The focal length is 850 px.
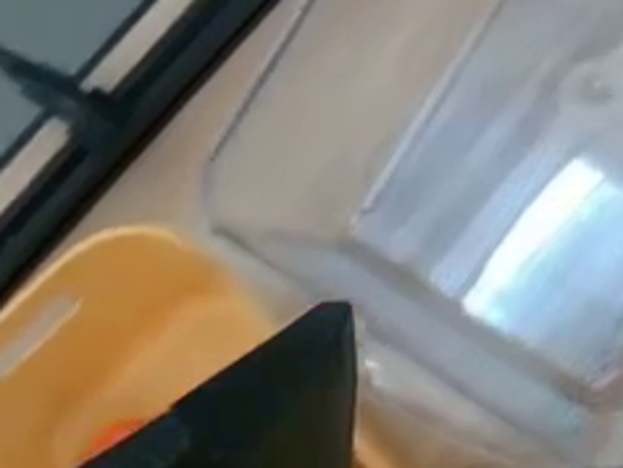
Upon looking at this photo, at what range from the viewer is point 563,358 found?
0.32 meters

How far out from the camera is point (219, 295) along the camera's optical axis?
363 mm

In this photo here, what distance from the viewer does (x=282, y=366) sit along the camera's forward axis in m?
0.09

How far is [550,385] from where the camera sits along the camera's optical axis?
323 mm

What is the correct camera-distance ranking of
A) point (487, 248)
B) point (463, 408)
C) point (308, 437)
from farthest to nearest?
point (487, 248) > point (463, 408) > point (308, 437)

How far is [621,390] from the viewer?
31.4 centimetres

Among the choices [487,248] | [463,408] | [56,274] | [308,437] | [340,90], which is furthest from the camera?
[340,90]

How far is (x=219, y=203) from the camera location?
37.9 centimetres

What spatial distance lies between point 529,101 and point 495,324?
9.2 centimetres

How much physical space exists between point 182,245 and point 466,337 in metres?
0.12

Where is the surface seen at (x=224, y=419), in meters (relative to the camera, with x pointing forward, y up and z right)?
(0.076, -0.016, -0.007)

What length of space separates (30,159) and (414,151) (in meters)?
0.17

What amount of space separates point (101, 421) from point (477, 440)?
18.9 centimetres

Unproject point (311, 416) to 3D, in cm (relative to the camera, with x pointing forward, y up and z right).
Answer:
(8.4, -1.8, 0.0)

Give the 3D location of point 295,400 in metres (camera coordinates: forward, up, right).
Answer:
(0.080, -0.015, -0.001)

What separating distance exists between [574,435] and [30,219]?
0.805 ft

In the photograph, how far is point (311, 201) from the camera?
36.5cm

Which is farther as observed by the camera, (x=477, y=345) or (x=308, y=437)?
(x=477, y=345)

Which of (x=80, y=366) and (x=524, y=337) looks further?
(x=80, y=366)

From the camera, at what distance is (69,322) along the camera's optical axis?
0.33m

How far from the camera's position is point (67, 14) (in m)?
1.46

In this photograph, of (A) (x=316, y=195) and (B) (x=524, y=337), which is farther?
(A) (x=316, y=195)

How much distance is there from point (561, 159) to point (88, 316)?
7.59 inches
